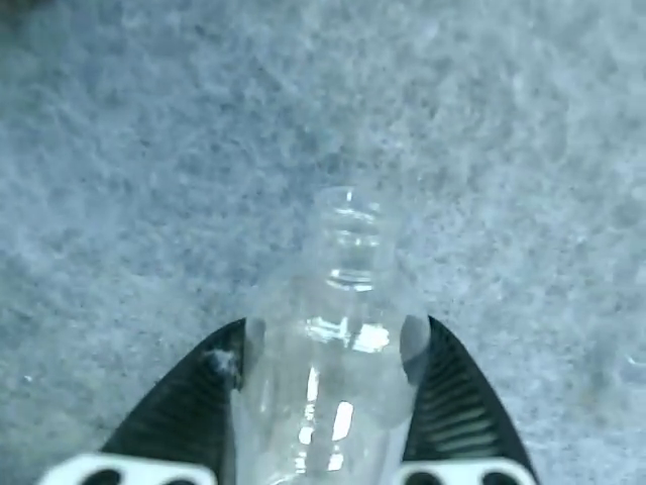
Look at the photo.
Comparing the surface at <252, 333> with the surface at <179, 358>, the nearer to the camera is the surface at <252, 333>.
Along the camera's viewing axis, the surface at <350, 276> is 0.12 metres out.
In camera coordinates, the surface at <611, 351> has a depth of 0.14 metres.
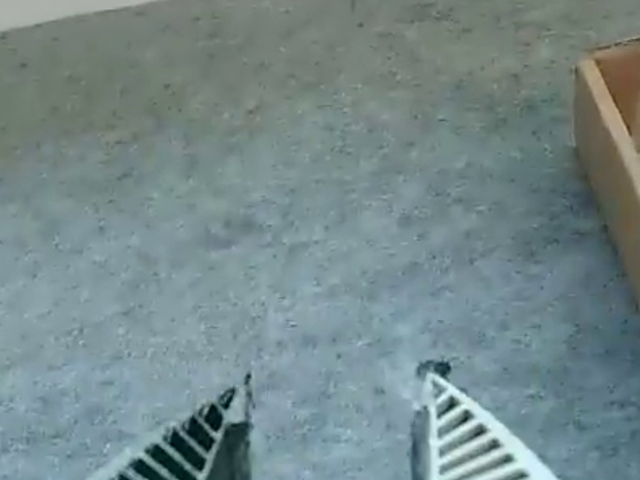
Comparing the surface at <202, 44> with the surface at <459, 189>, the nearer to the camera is the surface at <459, 189>.
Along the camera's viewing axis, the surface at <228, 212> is 0.31 metres out.
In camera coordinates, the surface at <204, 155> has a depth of 0.33 metres.
